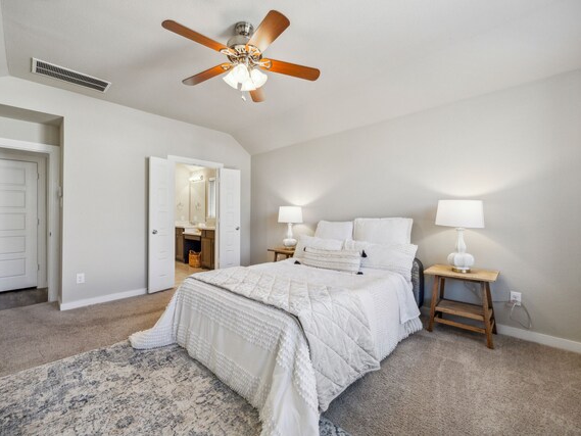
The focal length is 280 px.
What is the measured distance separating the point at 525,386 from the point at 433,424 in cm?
86

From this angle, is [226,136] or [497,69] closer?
[497,69]

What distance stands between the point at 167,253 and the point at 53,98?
7.57ft

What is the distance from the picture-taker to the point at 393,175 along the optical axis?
341 centimetres

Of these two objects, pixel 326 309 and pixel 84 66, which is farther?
pixel 84 66

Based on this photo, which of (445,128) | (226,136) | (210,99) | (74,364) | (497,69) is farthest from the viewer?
(226,136)

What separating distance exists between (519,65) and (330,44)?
1.67 metres

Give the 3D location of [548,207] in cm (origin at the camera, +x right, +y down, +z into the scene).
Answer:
(228, -9, 243)

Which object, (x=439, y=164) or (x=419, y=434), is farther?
(x=439, y=164)

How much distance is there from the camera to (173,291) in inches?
159

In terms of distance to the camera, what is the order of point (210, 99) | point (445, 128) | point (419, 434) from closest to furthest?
1. point (419, 434)
2. point (445, 128)
3. point (210, 99)

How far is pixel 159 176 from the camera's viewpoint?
3.97 meters

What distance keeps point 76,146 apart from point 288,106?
2.69 metres

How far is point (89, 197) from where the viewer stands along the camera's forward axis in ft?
11.4

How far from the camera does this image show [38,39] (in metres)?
2.34

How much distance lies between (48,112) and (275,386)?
3.82 metres

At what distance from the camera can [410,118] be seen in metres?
3.26

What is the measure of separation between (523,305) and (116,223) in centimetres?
470

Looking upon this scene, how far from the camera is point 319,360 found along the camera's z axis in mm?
1535

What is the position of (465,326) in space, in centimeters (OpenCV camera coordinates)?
(156, 97, 246)

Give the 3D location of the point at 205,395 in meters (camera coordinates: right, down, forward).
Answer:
(-0.54, 1.12, 1.74)

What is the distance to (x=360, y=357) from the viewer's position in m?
1.78

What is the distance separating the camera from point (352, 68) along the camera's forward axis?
2756 millimetres
